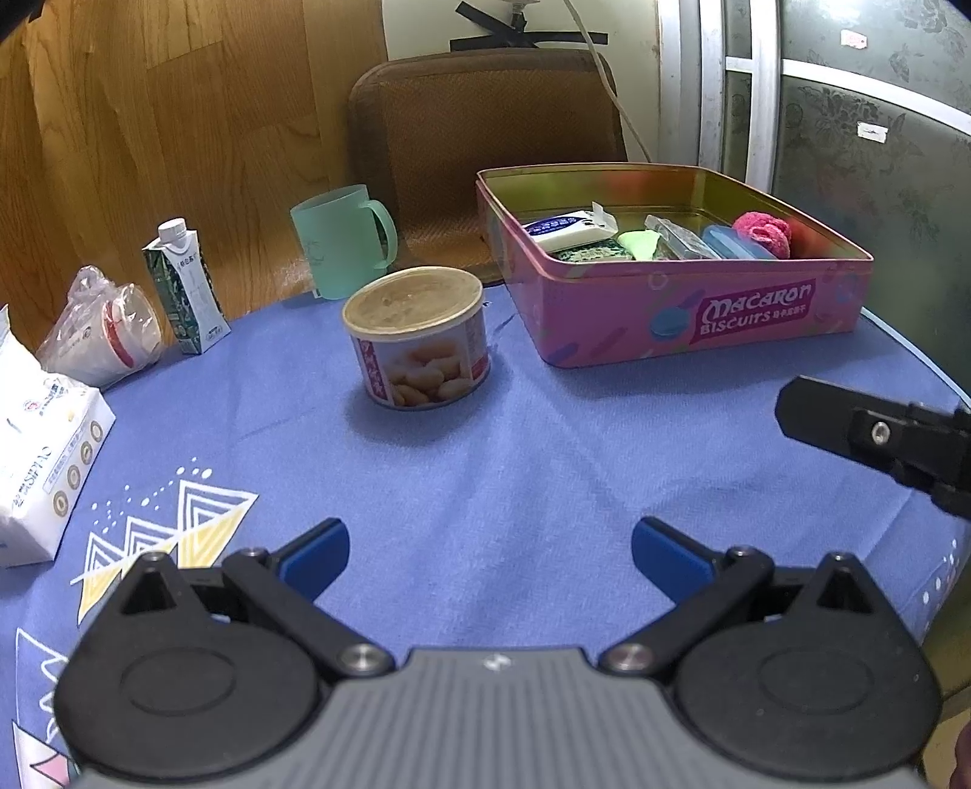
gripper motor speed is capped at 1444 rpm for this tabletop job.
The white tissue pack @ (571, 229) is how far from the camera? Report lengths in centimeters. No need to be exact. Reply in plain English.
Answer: Roughly 36cm.
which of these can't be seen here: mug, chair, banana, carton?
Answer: banana
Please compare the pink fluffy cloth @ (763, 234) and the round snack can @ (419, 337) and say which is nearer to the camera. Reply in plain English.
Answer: The round snack can is closer to the camera.
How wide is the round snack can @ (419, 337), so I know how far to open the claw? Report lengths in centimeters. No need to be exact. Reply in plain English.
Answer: Roughly 7cm.
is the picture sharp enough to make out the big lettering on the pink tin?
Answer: yes, it's clear enough
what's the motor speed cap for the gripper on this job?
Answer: the gripper motor is capped at 1444 rpm.
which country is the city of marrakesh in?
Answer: morocco
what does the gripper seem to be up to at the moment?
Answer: hovering open over the table, holding nothing
